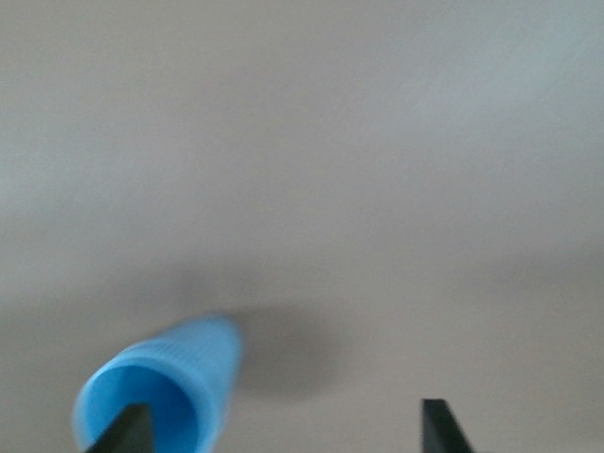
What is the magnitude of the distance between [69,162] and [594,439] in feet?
1.599

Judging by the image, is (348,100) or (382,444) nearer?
(348,100)

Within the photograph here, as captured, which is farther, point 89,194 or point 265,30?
point 89,194

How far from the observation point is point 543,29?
353mm

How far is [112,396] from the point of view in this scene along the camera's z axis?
29.5 centimetres

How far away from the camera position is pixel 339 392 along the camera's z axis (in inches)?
15.79

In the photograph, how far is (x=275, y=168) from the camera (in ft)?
1.263

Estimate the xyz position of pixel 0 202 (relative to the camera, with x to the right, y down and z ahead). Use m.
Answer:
(-0.248, -0.020, 0.404)

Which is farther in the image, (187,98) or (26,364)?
(26,364)

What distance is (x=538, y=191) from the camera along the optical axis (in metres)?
0.367

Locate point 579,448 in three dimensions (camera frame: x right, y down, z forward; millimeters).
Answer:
(231, 185, 386)

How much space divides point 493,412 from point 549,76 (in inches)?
10.67

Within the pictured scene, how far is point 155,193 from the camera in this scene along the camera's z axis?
396 millimetres

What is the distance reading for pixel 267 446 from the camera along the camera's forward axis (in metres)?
0.413

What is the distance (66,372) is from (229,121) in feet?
0.837

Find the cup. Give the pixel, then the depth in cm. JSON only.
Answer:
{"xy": [163, 398], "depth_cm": 32.2}

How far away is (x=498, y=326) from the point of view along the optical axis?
0.381m

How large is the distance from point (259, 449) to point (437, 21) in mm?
378
